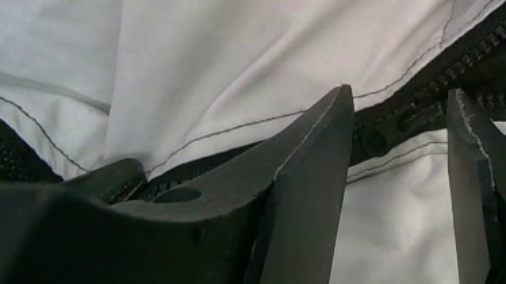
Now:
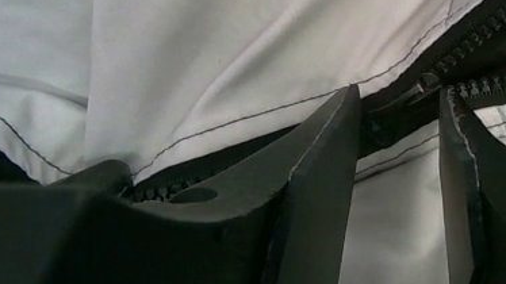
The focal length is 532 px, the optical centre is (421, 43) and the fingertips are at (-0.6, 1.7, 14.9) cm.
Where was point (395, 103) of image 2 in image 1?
[389, 119]
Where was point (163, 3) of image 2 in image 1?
[182, 21]
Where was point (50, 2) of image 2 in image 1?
[80, 18]
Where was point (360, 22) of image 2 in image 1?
[355, 41]
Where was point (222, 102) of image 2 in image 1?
[230, 109]
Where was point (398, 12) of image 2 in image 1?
[393, 36]
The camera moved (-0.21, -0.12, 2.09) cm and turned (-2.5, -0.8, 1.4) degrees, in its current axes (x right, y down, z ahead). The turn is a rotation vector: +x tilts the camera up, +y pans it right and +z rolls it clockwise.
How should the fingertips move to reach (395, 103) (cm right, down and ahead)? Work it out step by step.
Match in image 1: (389, 119)
Lens distortion: small
Without the rotation = (389, 119) rotated by (2.5, 0.8, -1.4) degrees = (398, 96)
Disparity in y = 96 − 103 = -7 px, too small to triangulate
Depth by eye ≈ 15.5 cm
Right of the camera = (x − centre x) × depth ÷ focal length = (395 − 421) × 15.5 ÷ 532 = -0.8 cm
Down from the camera = (y − centre y) × depth ÷ focal length = (103 − 43) × 15.5 ÷ 532 = 1.7 cm
From the fingertips = (right, down, depth) − fingertips = (-0.8, 1.7, 15.5) − (-0.6, 1.7, 14.9) = (-0.2, 0.0, 0.6) cm
Between the fingers? yes
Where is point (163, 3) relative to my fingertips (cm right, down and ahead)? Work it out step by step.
Match in image 1: (182, 21)
Lens distortion: small
Without the rotation = (182, 21) rotated by (2.5, 0.8, -1.4) degrees = (190, 4)
Disparity in x = 190 − 163 = 27 px
Pixels from centre = 190 − 421 = -231 px
Depth = (focal length × move right − pixels from centre × move ahead) ÷ disparity = (532 × (-0.21) − (-231) × 2.09) ÷ 27 = (-111.72 − (-482.79)) ÷ 27 = 371.07 ÷ 27 = 13.7 cm
Right of the camera = (x − centre x) × depth ÷ focal length = (163 − 421) × 13.7 ÷ 532 = -6.6 cm
Down from the camera = (y − centre y) × depth ÷ focal length = (3 − 43) × 13.7 ÷ 532 = -1.0 cm
From the fingertips = (right, down, depth) − fingertips = (-6.6, -1.0, 13.7) − (-0.6, 1.7, 14.9) = (-6.0, -2.7, -1.2) cm
Between the fingers? no
